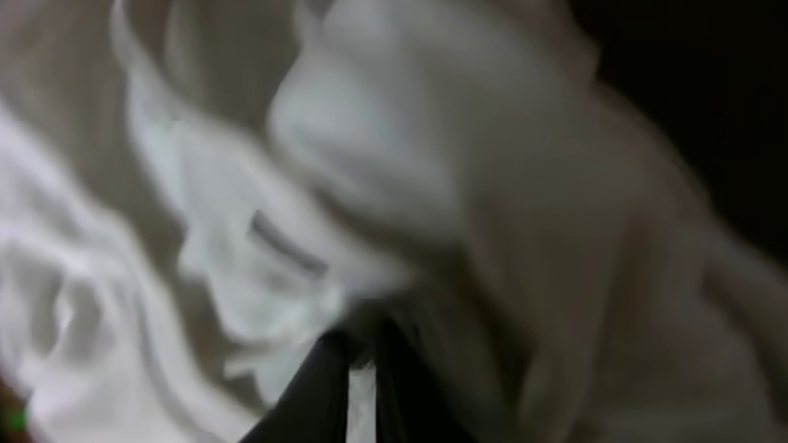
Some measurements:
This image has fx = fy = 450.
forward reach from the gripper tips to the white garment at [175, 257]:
0.012 meters
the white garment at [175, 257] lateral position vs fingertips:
0.041 meters left
